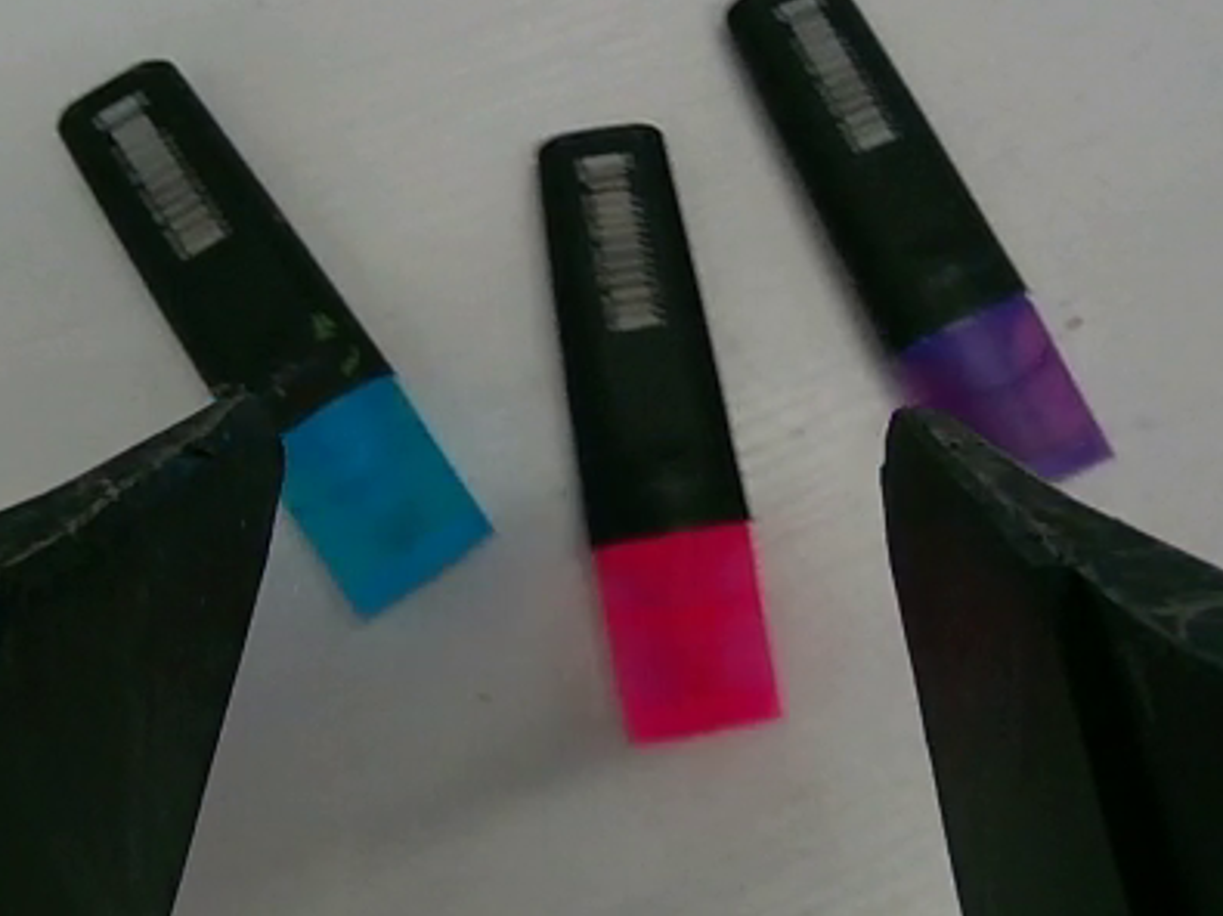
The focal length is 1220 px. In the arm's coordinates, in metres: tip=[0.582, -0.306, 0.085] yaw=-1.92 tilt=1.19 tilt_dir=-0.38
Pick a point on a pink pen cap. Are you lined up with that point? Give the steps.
Pink pen cap: at (645, 394)
Going straight down, the gripper lands at: (557, 503)
Gap right in the picture ≈ 0.013 m
Gap up in the picture ≈ 0.016 m
Picture right, in the arm's axes = (cos(yaw), sin(yaw)) = (cos(-1.92), sin(-1.92)) = (-0.342, -0.940)
Picture up, in the arm's axes = (-sin(yaw), cos(yaw)) = (0.940, -0.342)
Move = gap right × picture right + gap up × picture up = 0.013 × (-0.342, -0.940) + 0.016 × (0.940, -0.342) = (0.011, -0.018) m
New position = tip + move = (0.582, -0.306) + (0.011, -0.018) = (0.593, -0.324) m
Distance to move = √(0.011² + (-0.018)²) = 0.021 m
Lined up (within 0.02 m)? 0.021 ≥ 0.02, so no
